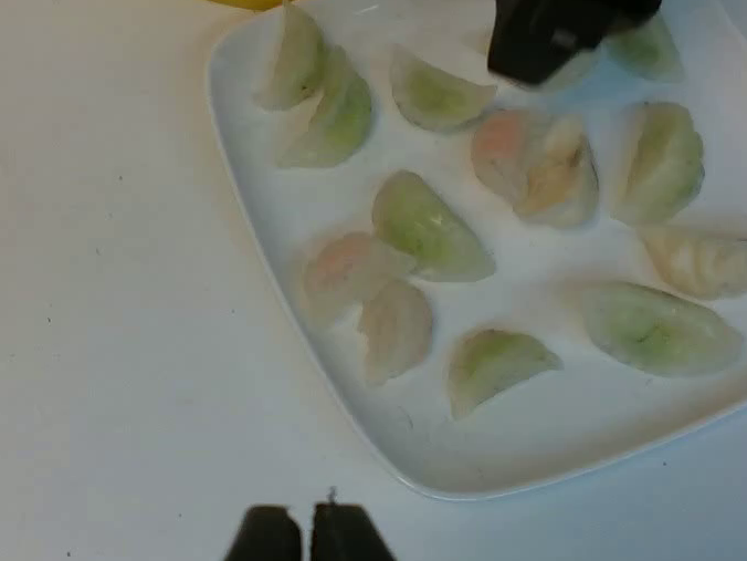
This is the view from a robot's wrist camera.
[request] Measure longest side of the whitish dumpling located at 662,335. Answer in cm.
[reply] 6.4
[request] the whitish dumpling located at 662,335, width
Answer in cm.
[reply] 3.1
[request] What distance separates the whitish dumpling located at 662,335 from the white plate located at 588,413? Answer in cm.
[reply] 4.1
